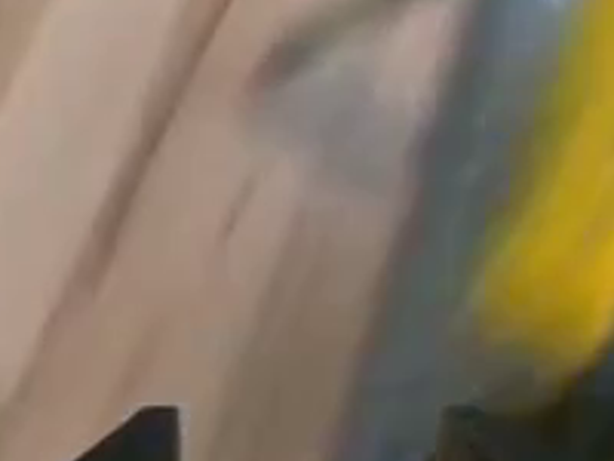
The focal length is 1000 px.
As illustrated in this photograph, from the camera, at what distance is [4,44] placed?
33.2cm

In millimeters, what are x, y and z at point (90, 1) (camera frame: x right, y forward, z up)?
(-78, 356, 82)

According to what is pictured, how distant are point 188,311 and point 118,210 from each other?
4.3cm

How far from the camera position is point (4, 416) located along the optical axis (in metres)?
0.302

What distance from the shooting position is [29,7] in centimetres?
34.1

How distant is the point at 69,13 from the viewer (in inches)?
13.74

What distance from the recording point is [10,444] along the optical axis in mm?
302

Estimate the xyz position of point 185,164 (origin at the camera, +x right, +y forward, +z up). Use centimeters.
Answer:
(-4.5, 36.2, 2.4)

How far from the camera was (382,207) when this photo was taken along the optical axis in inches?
16.22

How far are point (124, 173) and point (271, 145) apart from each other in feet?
0.215

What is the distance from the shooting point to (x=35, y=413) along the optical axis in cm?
30.8

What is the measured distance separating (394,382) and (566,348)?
0.138 ft

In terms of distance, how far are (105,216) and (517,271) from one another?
169 millimetres

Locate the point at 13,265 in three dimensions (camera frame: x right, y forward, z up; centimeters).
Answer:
(-9.5, 31.6, -1.2)

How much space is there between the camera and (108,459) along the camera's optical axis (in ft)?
0.287

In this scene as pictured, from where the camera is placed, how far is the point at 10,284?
31.4 cm

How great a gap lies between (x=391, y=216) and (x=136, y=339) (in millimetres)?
128
